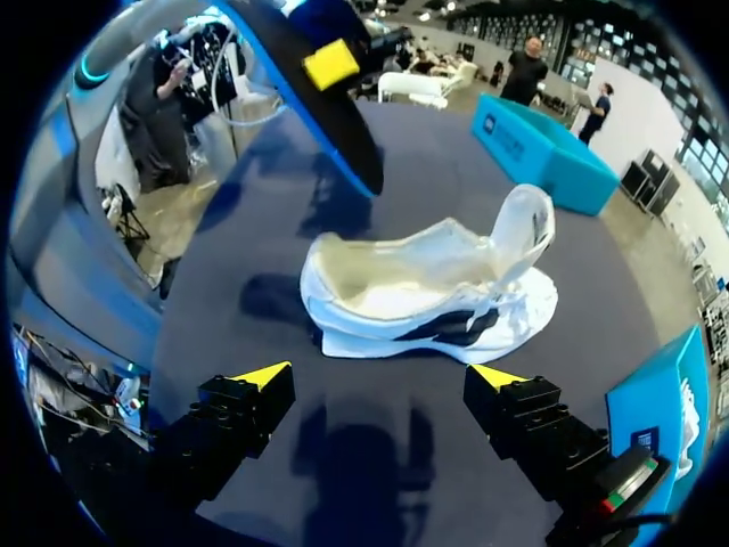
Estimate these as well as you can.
[request] please estimate depth for the sneaker @ (427, 292)
Give it in centimetres.
[reply] 24.8
[request] Distance of the insole @ (313, 104) from the lens? Give it in centimetres.
[reply] 9.3
[request] How far is it from the sneaker @ (427, 292) over to the insole @ (313, 104)? Give it in centimetres.
[reply] 20.3
[request] Range to pixel (468, 94)? Give it in centimetres.
[reply] 316.0
[request] How far into the scene is pixel (362, 111), counting from the camera? Give it in centimetres.
[reply] 63.7
